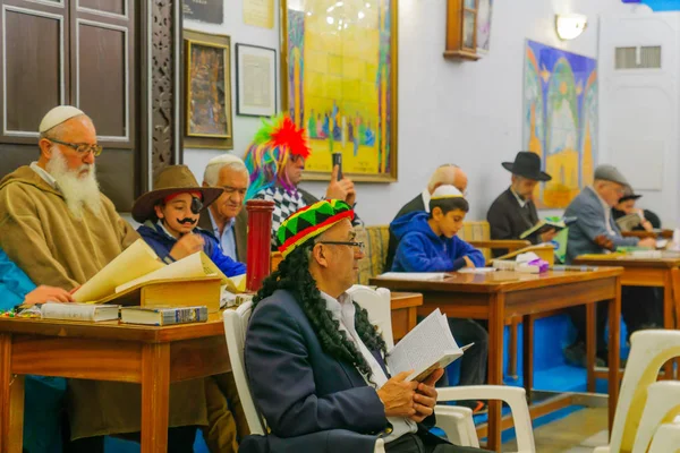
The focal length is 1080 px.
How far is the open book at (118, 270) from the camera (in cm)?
315.2
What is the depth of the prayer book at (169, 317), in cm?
294.7
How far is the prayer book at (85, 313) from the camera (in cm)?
302.5
